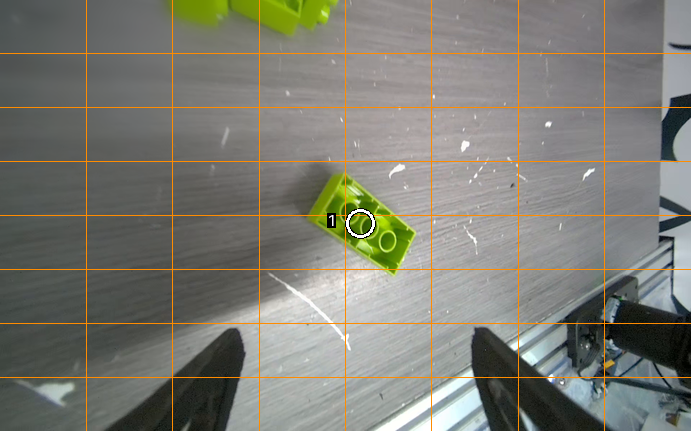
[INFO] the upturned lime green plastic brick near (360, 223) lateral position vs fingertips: 0.5 centimeters right
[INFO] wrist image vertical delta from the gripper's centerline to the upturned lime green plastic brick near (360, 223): 1.6 centimeters up
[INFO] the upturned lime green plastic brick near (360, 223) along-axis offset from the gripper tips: 6.0 centimeters
